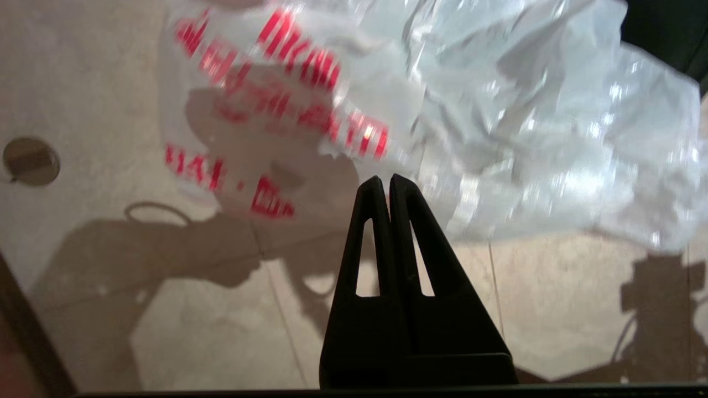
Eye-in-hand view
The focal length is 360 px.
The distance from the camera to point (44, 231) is 18 inches.
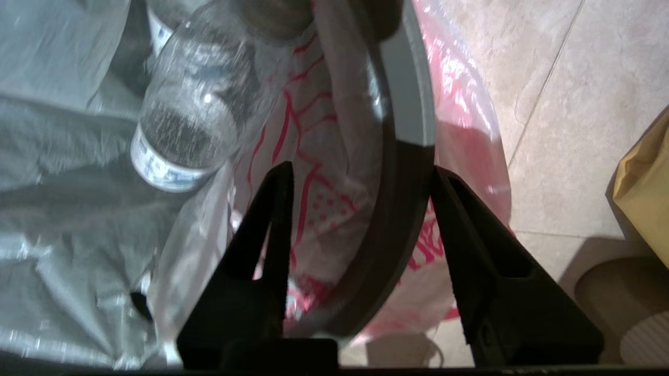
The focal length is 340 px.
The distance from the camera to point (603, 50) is 15 inches.
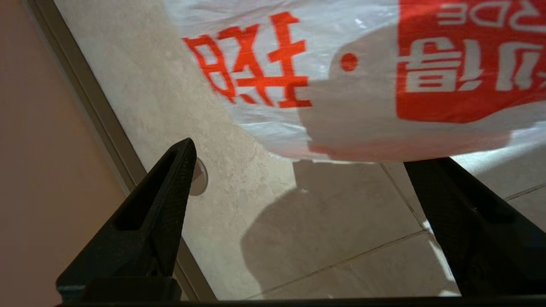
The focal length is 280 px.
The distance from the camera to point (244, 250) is 15 inches.
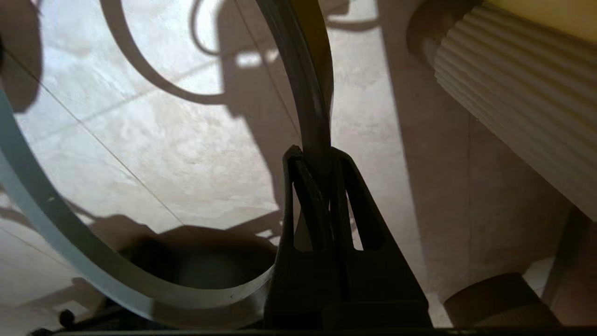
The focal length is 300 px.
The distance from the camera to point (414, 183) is 26 inches.
